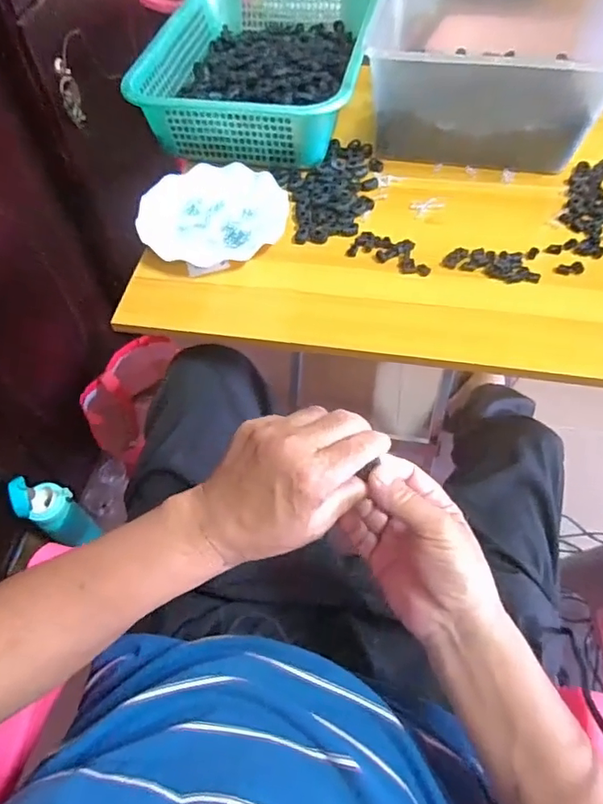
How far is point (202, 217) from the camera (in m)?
0.666
